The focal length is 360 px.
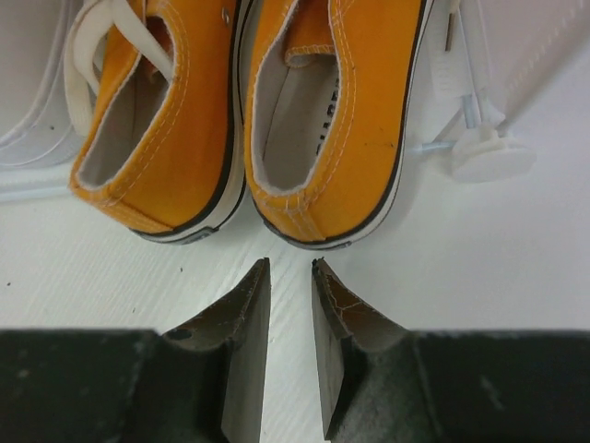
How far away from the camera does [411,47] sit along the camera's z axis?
0.148 metres

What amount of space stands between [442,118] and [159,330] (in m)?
0.187

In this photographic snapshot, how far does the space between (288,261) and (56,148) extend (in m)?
0.143

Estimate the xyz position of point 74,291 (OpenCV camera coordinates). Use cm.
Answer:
(-13.1, 4.1, 21.2)

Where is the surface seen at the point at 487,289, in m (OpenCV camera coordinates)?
(0.095, 0.033, 0.176)

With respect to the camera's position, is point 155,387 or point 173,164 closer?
point 155,387

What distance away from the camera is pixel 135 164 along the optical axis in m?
0.120

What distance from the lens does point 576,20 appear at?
0.099 m

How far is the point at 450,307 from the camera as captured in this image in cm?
17.8

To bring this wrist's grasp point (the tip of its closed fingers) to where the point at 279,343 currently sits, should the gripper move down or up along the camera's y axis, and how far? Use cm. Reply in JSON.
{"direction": "down", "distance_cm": 4.7}

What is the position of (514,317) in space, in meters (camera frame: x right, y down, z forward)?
(0.106, 0.046, 0.172)

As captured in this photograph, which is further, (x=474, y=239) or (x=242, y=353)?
(x=474, y=239)

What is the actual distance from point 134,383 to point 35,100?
0.198m

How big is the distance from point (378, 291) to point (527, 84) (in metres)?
0.110

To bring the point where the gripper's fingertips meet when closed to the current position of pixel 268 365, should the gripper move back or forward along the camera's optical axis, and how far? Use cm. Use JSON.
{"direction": "forward", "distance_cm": 3.9}

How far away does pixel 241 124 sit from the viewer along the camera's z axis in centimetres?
17.1

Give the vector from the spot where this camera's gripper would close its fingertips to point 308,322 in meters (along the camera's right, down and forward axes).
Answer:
(0.009, 0.035, 0.039)

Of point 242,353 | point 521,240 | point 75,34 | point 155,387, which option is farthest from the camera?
point 521,240

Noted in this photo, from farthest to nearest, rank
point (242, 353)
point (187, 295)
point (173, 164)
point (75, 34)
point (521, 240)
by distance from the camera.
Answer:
point (187, 295), point (521, 240), point (75, 34), point (173, 164), point (242, 353)

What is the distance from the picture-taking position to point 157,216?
13.9cm

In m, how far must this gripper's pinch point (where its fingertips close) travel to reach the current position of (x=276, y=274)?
0.047

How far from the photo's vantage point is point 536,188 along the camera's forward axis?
17.9 cm

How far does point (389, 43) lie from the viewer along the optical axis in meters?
0.140

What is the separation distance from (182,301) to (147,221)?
0.077m

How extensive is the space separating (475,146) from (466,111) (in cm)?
2.1

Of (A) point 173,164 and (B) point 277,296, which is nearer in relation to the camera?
(A) point 173,164

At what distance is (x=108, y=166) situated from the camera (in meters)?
0.132
